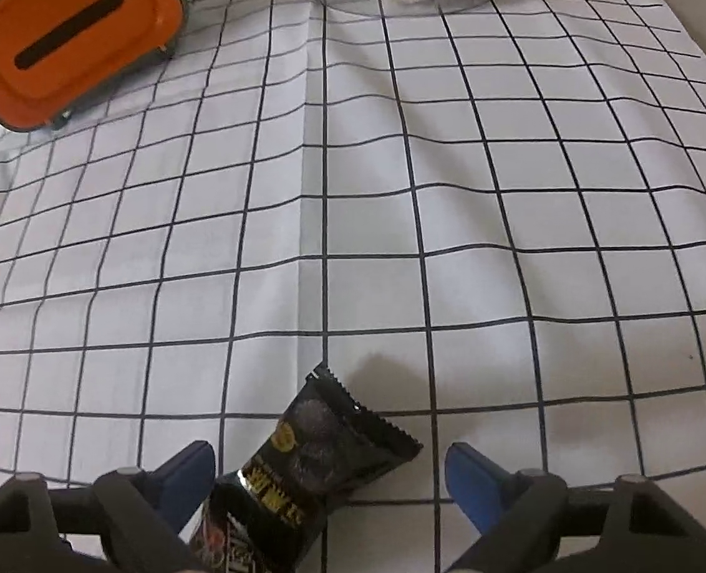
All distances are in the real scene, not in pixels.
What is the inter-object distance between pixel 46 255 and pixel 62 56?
0.166 metres

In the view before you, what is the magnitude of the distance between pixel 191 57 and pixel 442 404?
337 millimetres

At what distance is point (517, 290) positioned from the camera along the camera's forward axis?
8.07 inches

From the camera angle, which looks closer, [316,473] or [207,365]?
[316,473]

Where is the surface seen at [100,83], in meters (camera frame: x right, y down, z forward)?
(-0.205, -0.177, 0.320)

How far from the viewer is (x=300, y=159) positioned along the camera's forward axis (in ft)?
0.855

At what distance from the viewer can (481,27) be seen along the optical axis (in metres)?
0.309

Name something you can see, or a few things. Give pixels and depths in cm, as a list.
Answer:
- black packet [322, 466]: 15.9 cm
- brown packet [222, 547]: 14.2 cm

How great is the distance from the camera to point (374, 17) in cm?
32.9

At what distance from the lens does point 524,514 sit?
72mm

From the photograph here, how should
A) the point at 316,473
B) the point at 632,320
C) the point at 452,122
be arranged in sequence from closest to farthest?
the point at 316,473 → the point at 632,320 → the point at 452,122

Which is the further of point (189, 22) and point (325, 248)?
point (189, 22)

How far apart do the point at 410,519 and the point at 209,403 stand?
105 mm

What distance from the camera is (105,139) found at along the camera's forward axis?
12.18 inches

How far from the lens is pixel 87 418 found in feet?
0.687

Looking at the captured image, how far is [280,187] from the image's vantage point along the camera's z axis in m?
0.255

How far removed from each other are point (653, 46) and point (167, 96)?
0.393 m

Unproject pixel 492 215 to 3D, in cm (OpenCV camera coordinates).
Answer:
(7.1, -3.7, 22.8)
